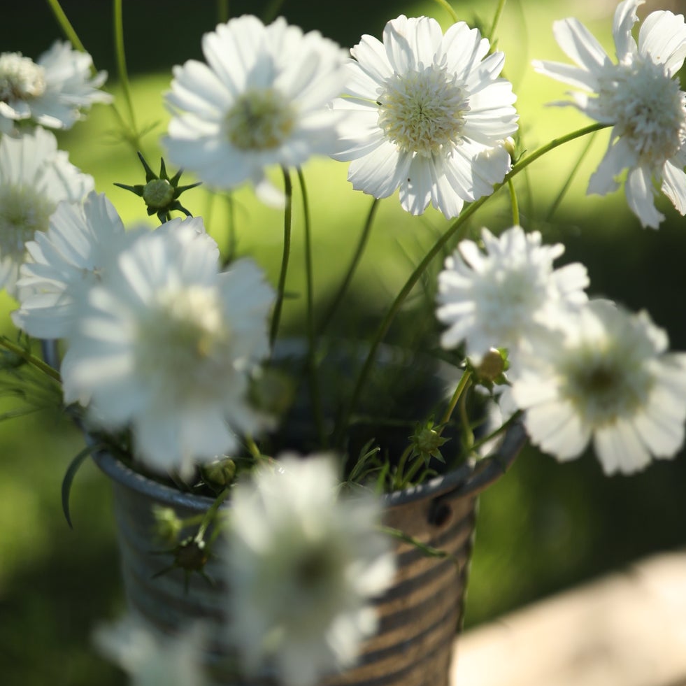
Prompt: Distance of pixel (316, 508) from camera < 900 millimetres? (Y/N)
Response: Y

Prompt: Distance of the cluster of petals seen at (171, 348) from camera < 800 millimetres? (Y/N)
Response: Y

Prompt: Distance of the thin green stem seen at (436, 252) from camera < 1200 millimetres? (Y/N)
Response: Y

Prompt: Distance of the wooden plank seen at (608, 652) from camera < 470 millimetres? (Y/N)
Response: N

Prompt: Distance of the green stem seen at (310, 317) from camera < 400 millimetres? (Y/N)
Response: N

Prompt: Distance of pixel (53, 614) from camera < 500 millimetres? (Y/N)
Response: N

